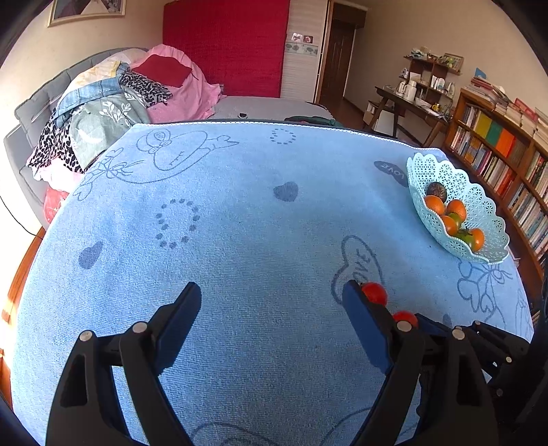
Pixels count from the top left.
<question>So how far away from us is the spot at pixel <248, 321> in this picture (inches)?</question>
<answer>5.9 in</answer>
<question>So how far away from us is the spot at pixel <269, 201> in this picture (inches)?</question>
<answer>9.3 in</answer>
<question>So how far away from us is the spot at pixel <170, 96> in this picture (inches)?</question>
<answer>37.6 in</answer>
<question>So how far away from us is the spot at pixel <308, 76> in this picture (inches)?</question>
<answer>102.2 in</answer>
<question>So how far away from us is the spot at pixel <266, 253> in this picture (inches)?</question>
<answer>7.6 in</answer>
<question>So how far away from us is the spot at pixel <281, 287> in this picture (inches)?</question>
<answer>6.8 in</answer>
